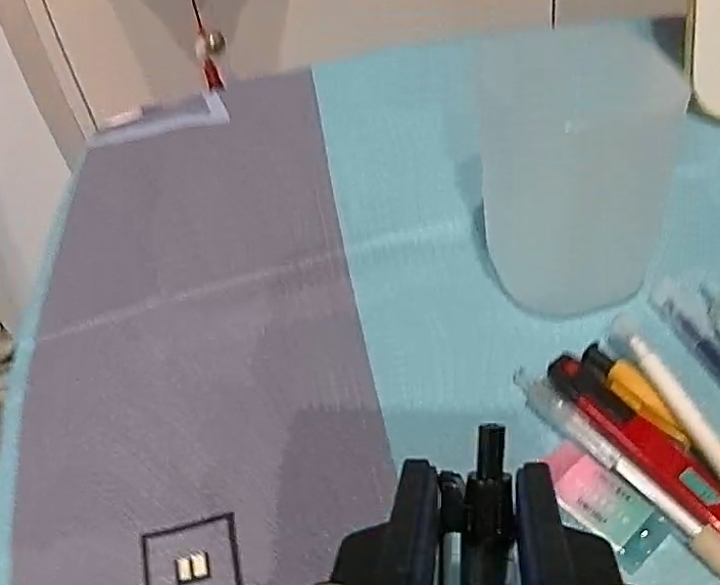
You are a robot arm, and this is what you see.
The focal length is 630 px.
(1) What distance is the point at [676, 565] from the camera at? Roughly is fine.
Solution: About 17 cm
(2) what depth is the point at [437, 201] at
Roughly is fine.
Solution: About 30 cm
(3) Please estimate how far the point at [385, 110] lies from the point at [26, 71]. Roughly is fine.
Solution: About 41 cm
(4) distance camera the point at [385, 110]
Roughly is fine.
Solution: About 37 cm
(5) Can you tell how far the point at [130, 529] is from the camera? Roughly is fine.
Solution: About 22 cm
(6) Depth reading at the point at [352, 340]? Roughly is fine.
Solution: About 26 cm
